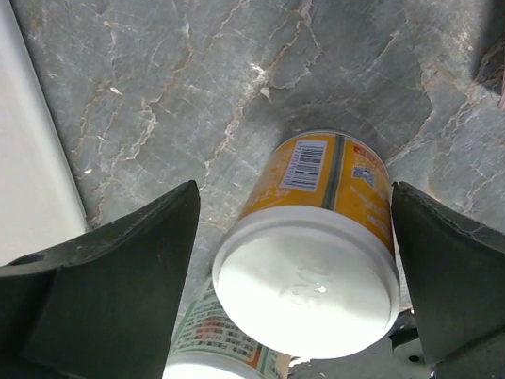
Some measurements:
The white-lidded can seen at (305, 275) has a width of six centimetres.
Measured along its longest side, the white-lidded can seen at (305, 275) is about nine centimetres.
